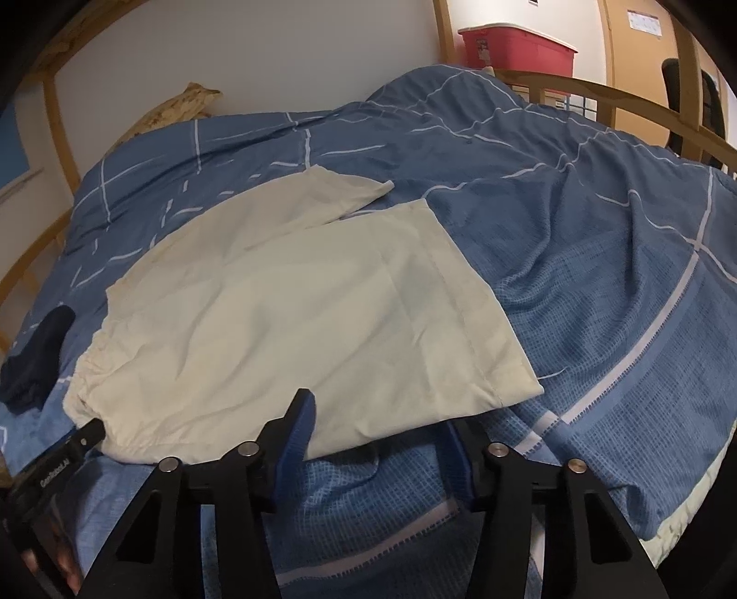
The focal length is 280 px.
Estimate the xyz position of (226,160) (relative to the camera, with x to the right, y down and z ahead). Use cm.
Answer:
(-38.7, -41.5, 59.9)

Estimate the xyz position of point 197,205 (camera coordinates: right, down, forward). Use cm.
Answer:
(-31.4, -20.0, 41.1)

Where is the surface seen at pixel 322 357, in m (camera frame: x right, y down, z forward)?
(-0.029, 0.023, 0.159)

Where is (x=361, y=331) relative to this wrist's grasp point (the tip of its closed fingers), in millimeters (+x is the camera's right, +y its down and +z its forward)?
(-7, -28, 39)

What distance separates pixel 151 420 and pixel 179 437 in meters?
0.042

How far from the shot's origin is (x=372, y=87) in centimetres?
93.0

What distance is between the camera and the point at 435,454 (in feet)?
0.349

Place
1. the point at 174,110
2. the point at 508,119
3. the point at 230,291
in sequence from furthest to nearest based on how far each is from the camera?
the point at 174,110, the point at 508,119, the point at 230,291

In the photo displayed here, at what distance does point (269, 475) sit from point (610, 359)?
0.158 m

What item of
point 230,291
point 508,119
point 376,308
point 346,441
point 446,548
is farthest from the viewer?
point 508,119

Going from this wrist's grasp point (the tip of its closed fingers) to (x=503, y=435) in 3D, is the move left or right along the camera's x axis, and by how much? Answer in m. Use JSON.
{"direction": "right", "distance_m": 0.050}

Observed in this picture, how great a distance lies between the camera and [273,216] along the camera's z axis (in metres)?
0.324

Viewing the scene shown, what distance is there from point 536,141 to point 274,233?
0.515m

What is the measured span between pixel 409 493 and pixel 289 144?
64.4 centimetres

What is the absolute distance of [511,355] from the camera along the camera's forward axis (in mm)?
111

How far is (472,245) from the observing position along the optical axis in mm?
218

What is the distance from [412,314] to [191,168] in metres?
0.861

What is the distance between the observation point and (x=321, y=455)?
0.104 meters

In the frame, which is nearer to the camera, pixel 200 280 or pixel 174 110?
pixel 200 280

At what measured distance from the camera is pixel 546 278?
0.489 ft

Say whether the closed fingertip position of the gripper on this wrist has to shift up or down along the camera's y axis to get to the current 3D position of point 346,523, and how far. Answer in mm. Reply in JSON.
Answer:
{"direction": "down", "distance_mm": 44}

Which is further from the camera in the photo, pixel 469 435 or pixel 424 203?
pixel 424 203

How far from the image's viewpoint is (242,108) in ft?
2.779

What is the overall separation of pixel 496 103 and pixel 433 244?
679 mm

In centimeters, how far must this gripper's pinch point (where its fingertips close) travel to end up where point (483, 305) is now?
7.0

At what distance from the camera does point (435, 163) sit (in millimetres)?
366

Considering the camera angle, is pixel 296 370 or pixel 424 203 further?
pixel 424 203
